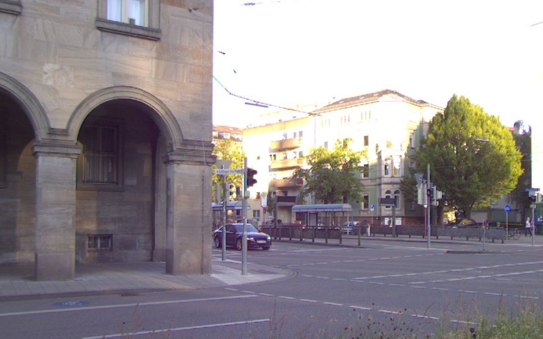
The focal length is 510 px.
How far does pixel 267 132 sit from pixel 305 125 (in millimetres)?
7934

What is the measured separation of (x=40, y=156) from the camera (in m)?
12.9

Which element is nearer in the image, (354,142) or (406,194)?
(406,194)

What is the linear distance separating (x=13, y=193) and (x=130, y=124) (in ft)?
14.2

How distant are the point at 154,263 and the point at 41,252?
12.9 feet

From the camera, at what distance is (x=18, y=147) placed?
15792 mm

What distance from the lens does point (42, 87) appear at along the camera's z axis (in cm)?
1306

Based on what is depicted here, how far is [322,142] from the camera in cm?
7373

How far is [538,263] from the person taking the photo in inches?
690

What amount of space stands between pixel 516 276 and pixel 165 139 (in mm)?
10806

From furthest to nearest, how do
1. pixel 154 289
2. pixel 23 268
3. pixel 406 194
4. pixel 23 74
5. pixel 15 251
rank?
pixel 406 194 > pixel 15 251 > pixel 23 268 > pixel 23 74 > pixel 154 289

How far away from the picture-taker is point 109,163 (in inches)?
690

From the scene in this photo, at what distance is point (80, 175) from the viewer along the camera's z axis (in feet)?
55.5

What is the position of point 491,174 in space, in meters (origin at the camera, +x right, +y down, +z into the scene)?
(25.89, 0.56, 60.33)

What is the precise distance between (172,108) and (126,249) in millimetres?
5355

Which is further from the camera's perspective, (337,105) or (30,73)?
(337,105)

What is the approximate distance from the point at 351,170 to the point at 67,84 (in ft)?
170

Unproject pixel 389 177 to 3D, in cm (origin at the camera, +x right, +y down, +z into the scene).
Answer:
(1459, 101, 6298)

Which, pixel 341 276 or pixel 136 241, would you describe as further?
pixel 136 241

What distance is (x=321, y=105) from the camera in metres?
72.0

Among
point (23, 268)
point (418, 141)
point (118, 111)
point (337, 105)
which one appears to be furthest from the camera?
point (337, 105)

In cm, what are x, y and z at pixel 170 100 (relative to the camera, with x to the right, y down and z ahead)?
(-292, -190, 1482)

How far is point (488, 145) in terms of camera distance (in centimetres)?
5617
